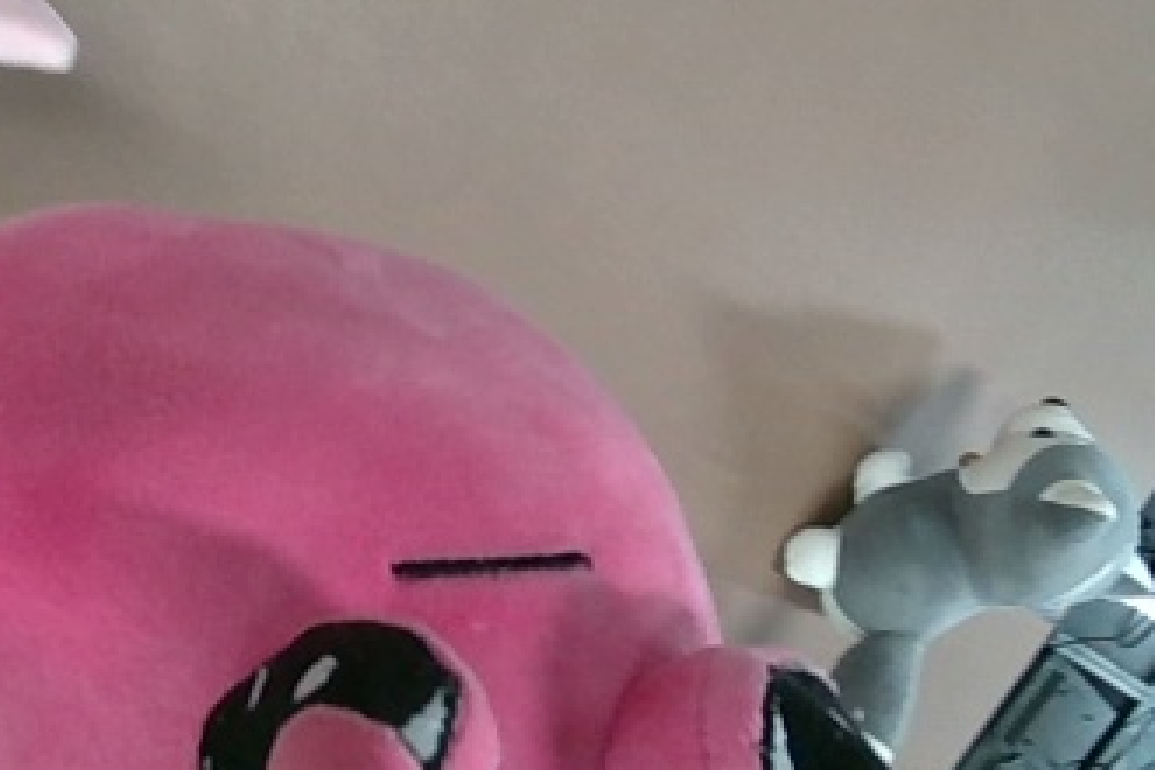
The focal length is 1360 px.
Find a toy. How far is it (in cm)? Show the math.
Pixel: (1034, 526)
Endpoints: (841, 626), (1112, 459)
Apparent span = sqrt((1112 - 841)**2 + (626 - 459)**2) = 318 px
True span ~ 19.2 cm
Distance from the camera = focal length * true span / apparent span = 1360 * 19.2 / 318 = 82.1 cm
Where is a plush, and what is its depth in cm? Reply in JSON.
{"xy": [117, 565], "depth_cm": 18.3}
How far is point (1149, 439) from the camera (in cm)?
110.3
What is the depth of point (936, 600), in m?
0.83
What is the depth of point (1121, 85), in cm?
86.1
